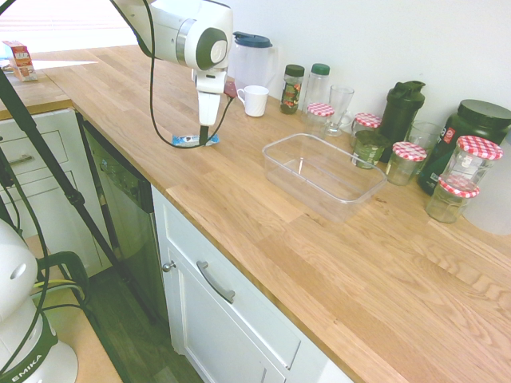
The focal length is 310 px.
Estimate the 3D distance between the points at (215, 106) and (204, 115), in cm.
3.4
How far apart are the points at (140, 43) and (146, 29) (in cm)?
3.9
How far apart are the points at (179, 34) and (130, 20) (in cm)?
8.9
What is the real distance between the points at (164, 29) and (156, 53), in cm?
5.5
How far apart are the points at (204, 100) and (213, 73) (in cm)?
7.2
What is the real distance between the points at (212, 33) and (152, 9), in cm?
12.5
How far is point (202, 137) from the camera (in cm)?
84.6
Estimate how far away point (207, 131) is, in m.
0.832
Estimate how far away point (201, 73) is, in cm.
72.4
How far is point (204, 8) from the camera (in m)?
0.643
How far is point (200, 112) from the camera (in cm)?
72.8
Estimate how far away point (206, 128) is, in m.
0.825
